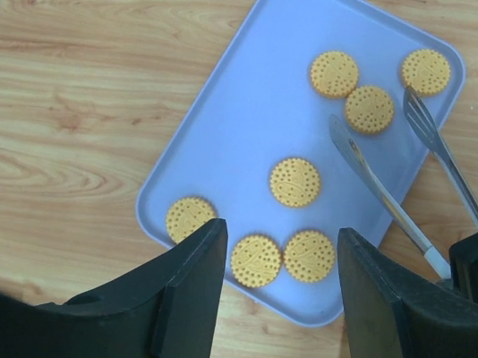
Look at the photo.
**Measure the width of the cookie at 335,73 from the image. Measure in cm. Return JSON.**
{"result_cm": 4.8}

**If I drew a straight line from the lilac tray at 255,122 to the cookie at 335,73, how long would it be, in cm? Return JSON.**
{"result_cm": 9.3}

